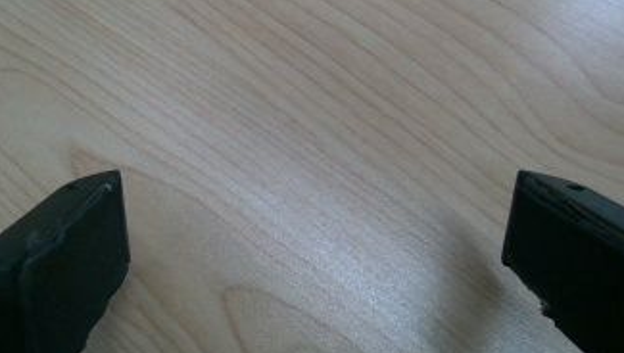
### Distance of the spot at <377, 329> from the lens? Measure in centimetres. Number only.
10.1

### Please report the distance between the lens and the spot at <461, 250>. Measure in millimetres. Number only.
111

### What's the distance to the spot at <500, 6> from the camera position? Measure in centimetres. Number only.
15.0

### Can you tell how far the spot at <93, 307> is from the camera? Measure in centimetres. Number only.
7.0

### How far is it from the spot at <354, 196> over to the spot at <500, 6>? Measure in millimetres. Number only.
92

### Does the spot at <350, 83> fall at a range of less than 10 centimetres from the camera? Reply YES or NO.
NO

